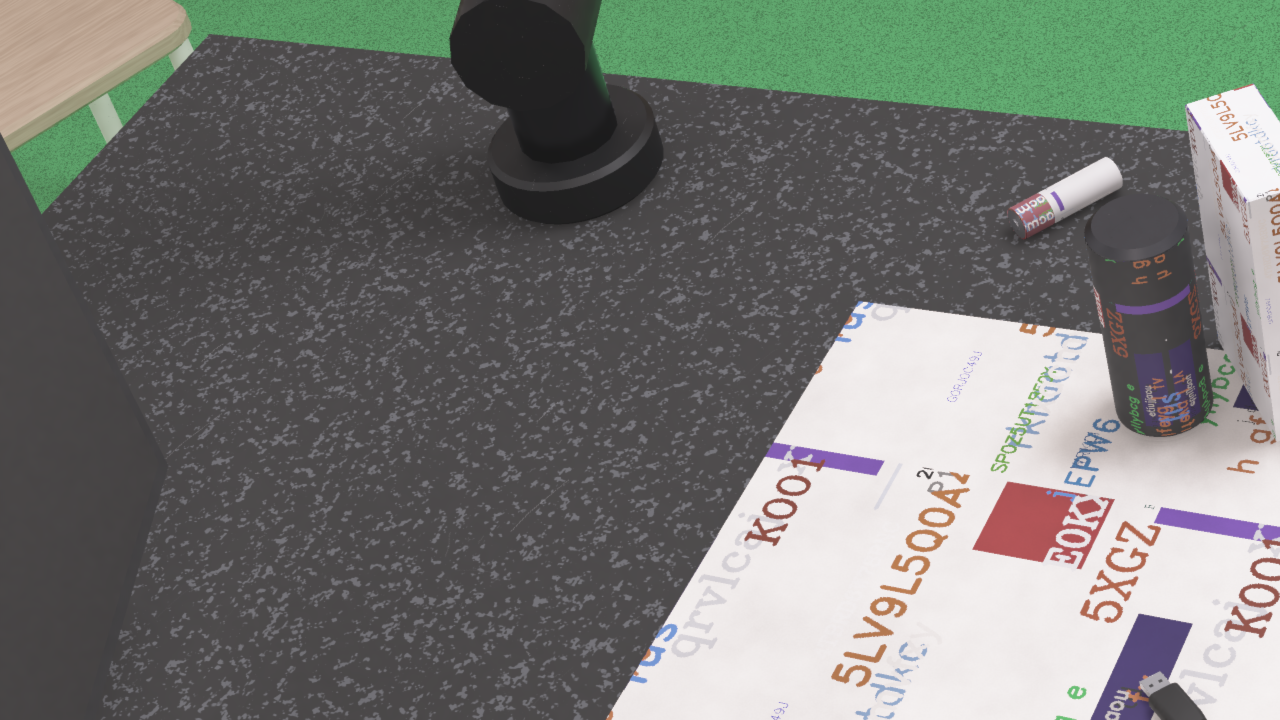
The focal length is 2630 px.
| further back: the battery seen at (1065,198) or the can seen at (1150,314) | the battery |
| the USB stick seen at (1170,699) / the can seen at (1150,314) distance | 0.21 meters |
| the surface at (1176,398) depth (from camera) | 1.40 meters |
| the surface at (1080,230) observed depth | 1.58 meters |
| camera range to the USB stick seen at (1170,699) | 1.28 meters |
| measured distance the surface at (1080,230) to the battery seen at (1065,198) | 0.02 meters |
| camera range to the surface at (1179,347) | 1.38 meters |
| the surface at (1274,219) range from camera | 1.31 meters |
